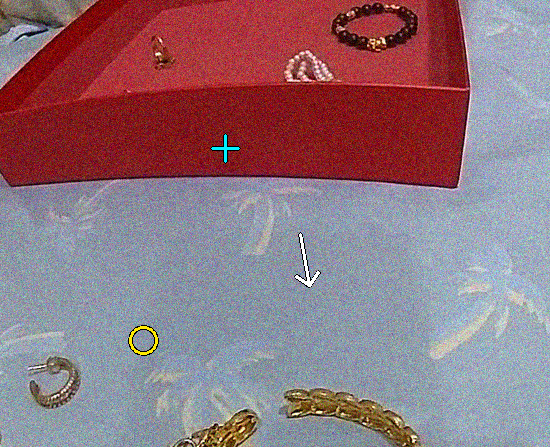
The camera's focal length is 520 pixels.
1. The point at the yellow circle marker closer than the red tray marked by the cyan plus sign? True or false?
True.
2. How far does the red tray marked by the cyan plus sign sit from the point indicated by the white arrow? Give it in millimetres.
It's about 80 mm.
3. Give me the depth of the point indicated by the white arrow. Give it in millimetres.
Maybe 175 mm.
